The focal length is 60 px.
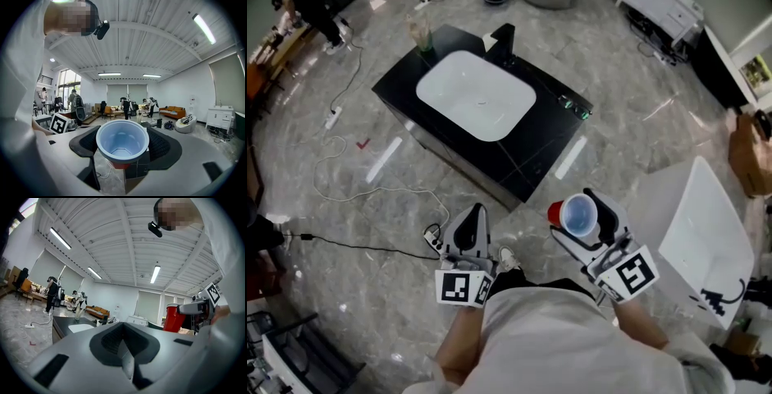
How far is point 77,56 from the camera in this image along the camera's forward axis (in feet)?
5.218

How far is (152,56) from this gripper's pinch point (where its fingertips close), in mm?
2804

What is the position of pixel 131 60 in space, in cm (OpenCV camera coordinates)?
(38.2, -169.4, 230.0)

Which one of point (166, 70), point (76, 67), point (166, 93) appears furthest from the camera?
point (166, 93)

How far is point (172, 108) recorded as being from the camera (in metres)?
2.932

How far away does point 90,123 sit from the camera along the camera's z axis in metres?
2.715

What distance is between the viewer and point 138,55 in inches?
74.52

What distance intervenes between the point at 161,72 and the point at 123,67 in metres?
2.199

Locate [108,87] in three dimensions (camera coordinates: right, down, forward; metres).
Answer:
(-1.223, -0.911, 4.640)

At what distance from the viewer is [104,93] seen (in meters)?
4.528

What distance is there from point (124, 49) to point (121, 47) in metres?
0.148

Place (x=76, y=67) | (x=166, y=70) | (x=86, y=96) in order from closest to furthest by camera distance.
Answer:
(x=76, y=67), (x=166, y=70), (x=86, y=96)

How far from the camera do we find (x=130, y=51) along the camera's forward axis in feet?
5.644

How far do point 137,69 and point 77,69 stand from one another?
3.080 metres

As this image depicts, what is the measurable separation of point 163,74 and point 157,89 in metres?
1.662

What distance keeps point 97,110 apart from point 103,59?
3.517m

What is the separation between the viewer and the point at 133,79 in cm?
466.2

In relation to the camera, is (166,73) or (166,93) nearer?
(166,73)

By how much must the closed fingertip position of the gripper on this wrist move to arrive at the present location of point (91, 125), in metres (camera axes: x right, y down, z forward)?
(-1.578, 1.275, 2.430)

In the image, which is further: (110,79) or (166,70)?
(110,79)

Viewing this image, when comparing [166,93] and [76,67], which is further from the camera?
[166,93]

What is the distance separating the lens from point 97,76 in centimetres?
384.0

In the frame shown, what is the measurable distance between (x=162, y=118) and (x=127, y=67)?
3512mm

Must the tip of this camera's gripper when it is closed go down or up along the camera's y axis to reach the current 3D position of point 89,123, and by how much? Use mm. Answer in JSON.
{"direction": "down", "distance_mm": 1272}

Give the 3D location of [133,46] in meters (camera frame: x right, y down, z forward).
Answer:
(0.331, -1.724, 1.499)

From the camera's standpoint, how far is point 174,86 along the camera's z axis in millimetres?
2954

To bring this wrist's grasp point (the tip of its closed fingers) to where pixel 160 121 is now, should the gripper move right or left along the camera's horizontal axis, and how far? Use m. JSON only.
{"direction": "right", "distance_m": 0.414}
